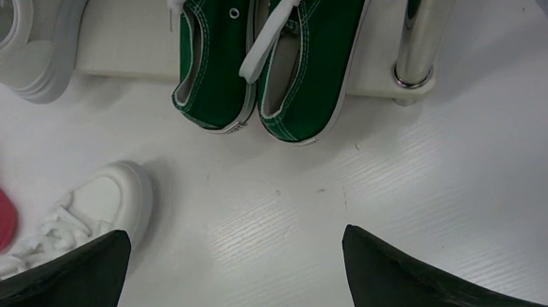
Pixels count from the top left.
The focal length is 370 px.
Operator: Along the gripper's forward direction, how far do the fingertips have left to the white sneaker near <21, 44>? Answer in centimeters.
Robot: Roughly 24.6 cm.
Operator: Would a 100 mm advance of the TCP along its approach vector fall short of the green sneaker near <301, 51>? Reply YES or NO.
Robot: YES.
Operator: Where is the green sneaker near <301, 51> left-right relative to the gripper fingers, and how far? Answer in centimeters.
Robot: Approximately 4.5 cm right.
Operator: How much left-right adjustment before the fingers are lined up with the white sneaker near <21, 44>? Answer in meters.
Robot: For the white sneaker near <21, 44>: 0.206 m left.
